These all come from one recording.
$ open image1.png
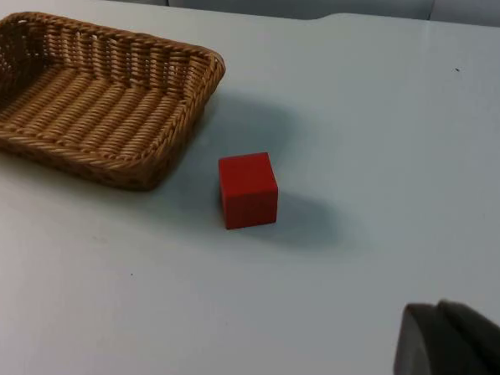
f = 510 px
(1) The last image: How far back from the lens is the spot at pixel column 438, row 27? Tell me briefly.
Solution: Close to 0.738 m.
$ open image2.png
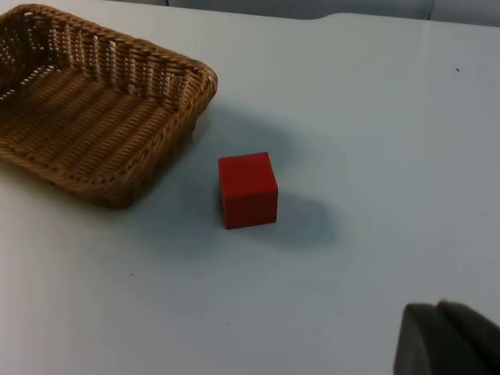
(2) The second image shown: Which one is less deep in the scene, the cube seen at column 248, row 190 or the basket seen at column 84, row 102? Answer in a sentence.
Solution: I'd say the cube.
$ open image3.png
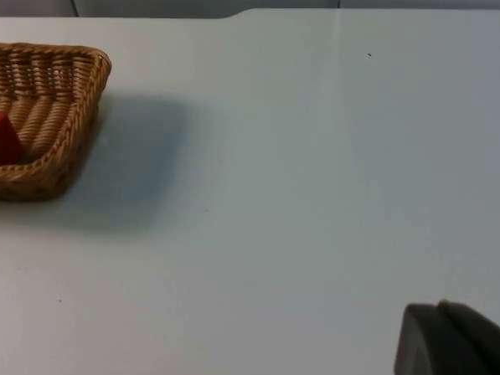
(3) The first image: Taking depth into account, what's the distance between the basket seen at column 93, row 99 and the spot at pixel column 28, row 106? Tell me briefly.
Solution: ~0.075 m
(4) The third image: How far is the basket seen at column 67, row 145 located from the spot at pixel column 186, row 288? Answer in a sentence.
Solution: The distance is about 0.178 m.
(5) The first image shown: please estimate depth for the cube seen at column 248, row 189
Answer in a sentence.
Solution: The camera is 0.457 m from the cube seen at column 248, row 189.
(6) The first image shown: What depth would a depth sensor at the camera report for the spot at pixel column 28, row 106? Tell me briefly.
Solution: Looks like 0.614 m.
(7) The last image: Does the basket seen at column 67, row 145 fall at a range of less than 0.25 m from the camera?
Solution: No
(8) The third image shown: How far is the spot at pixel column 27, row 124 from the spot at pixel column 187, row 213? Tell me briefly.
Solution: Around 0.229 m.
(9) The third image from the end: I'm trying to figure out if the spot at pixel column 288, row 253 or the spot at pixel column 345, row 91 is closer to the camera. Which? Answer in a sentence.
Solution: The spot at pixel column 288, row 253 sits closer.
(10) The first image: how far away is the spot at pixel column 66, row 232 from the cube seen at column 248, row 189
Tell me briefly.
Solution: Looks like 0.182 m.
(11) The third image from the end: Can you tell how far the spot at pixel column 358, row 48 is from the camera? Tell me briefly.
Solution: 0.701 m from the camera.
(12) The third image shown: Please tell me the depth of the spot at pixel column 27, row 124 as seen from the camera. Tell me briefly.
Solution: 0.578 m.
